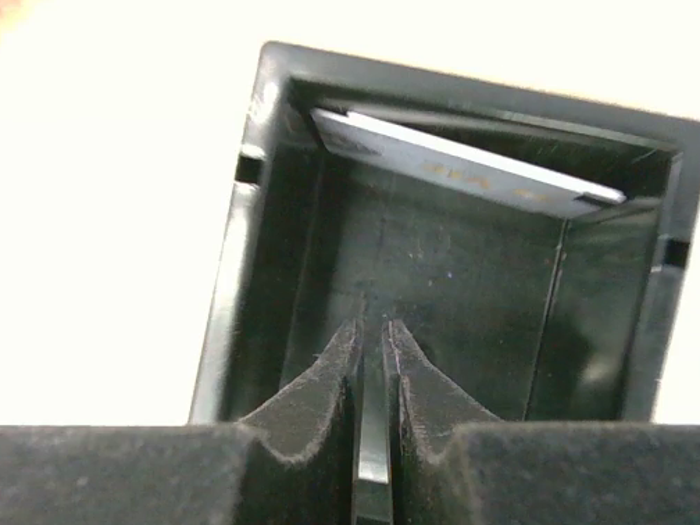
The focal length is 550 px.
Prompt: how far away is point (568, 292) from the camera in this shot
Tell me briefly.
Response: The camera sees point (568, 292) at a depth of 19.6 cm.

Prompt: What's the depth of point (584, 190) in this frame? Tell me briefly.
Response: Along the camera's viewing axis, point (584, 190) is 16.0 cm out.

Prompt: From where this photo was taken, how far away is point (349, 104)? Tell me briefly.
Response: Point (349, 104) sits 15.6 cm from the camera.

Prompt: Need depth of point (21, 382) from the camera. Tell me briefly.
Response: The camera sees point (21, 382) at a depth of 22.7 cm.

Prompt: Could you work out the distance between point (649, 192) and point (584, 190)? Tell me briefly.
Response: The segment joining point (649, 192) and point (584, 190) has a length of 1.9 cm.

